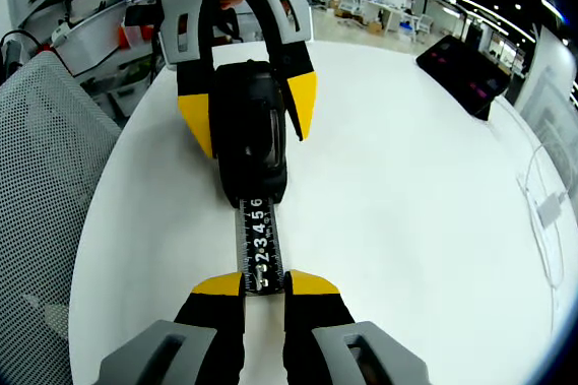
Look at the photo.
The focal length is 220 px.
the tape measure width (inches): 1.0
